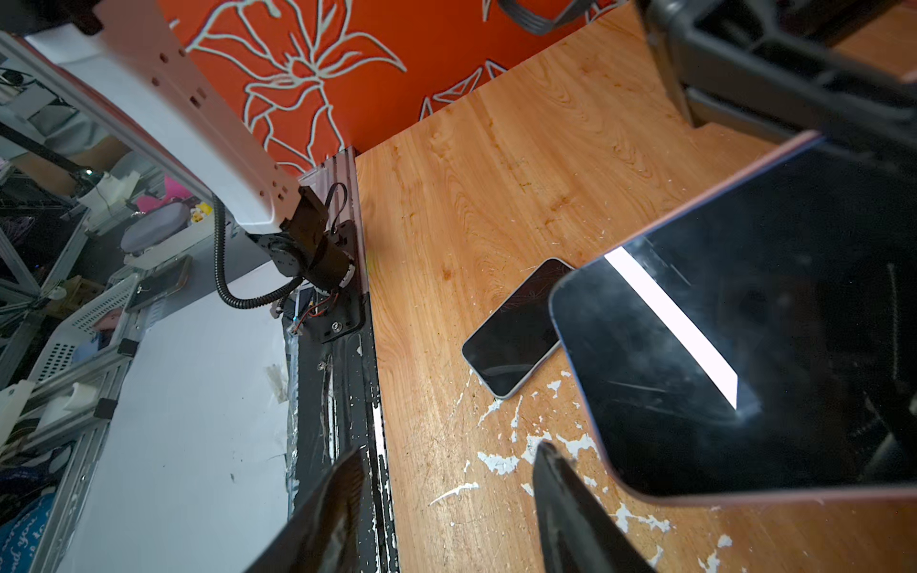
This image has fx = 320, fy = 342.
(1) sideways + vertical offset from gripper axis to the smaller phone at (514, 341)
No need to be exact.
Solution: You'd move 7 centimetres right and 12 centimetres down.
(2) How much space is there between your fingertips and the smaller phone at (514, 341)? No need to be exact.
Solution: I'd put it at 25 centimetres.
